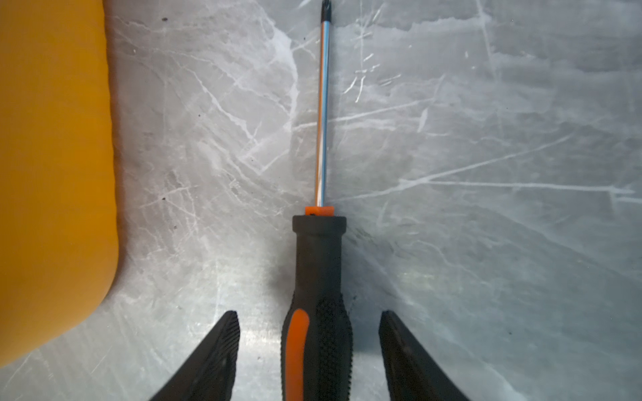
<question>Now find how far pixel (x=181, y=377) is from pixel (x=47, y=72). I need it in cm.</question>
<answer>12.9</answer>
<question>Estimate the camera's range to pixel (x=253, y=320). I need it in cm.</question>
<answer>12.0</answer>
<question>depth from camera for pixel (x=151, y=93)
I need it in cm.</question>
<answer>13.0</answer>
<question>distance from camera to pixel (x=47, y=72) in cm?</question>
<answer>9.7</answer>
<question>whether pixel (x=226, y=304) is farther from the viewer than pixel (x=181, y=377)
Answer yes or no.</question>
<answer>yes</answer>
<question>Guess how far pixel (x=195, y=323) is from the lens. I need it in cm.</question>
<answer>12.3</answer>
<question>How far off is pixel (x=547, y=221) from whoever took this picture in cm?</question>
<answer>10.5</answer>
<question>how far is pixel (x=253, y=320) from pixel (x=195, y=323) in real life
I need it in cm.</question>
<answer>3.3</answer>
